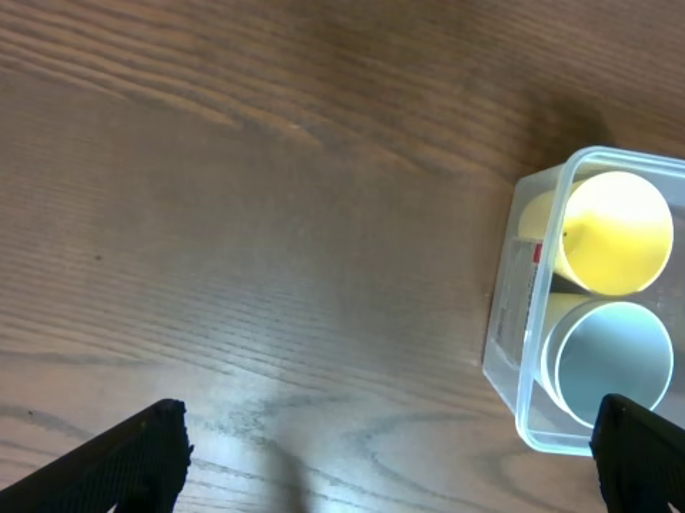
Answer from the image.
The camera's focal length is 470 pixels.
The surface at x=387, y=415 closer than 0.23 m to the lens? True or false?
false
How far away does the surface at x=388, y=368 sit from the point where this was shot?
about 0.363 m
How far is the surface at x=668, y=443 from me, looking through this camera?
about 0.068 m
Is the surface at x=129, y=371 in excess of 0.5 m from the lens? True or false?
false
